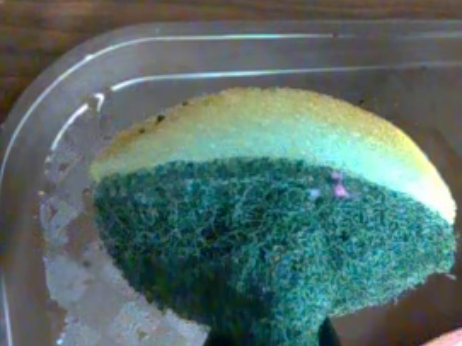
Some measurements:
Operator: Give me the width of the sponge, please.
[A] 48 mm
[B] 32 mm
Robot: A
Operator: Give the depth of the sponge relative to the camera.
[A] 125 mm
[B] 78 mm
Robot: B
